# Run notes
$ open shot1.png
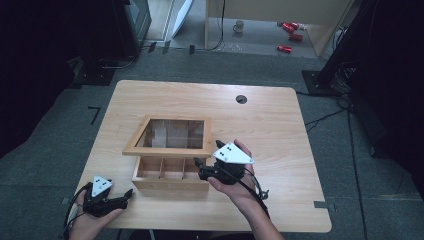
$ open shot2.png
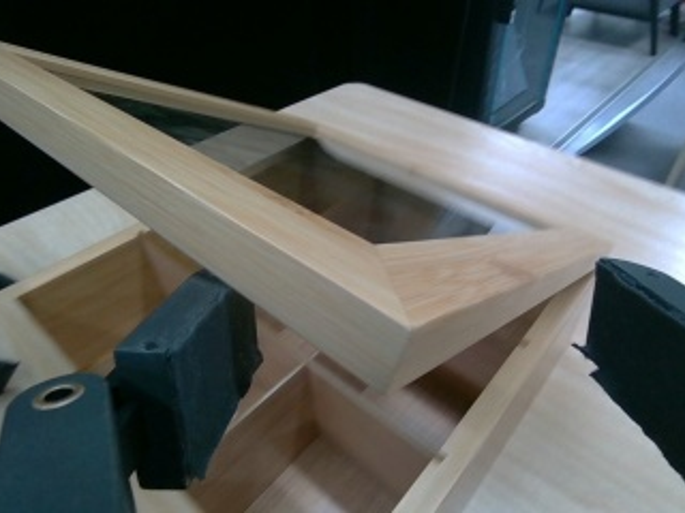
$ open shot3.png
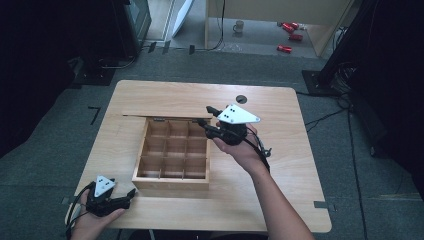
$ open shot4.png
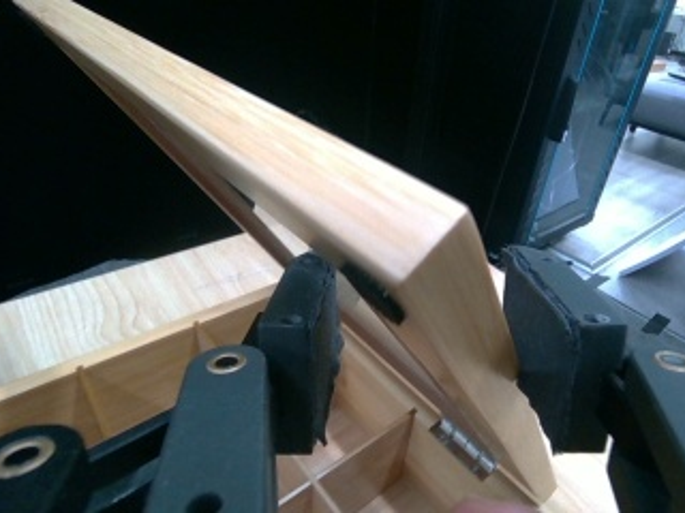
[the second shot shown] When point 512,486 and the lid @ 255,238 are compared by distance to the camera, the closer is the lid @ 255,238.
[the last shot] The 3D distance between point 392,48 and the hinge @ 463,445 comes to 52.0 inches.
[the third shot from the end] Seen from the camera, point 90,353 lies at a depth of 11.2 inches.
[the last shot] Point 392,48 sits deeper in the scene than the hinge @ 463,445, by 43.6 inches.
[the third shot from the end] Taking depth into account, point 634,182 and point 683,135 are 76.5 inches apart.
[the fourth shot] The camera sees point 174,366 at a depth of 12.7 inches.
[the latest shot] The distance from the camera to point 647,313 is 60.1 inches.
